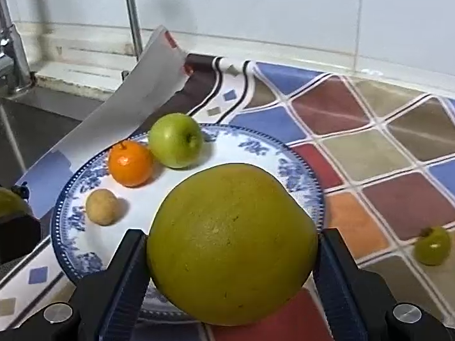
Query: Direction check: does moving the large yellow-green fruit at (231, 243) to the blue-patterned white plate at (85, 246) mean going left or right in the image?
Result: left
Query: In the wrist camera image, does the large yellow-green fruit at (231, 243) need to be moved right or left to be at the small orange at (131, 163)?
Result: left
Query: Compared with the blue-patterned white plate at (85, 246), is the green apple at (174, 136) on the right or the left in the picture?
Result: right
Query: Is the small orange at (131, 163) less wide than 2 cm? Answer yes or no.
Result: no
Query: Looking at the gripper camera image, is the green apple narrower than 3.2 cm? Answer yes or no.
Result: no
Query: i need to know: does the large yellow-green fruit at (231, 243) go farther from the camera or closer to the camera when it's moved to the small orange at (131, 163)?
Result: farther
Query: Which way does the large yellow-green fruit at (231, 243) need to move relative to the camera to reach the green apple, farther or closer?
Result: farther
